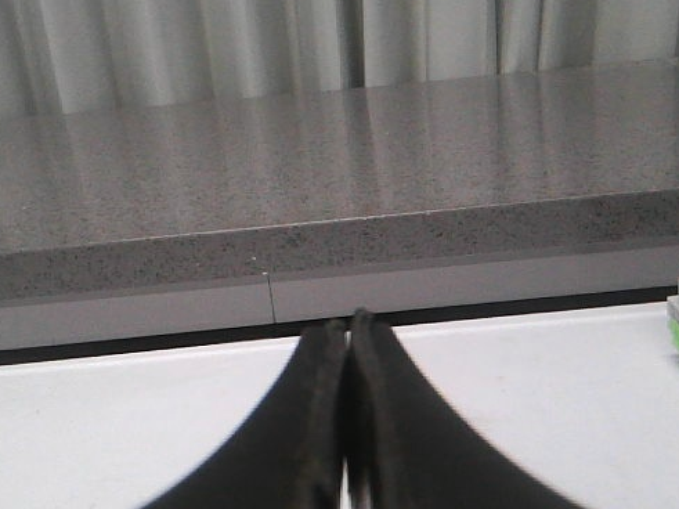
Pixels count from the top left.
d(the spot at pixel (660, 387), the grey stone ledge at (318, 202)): 271 mm
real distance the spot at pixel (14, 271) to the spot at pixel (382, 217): 270 mm
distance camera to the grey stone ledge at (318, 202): 538 mm
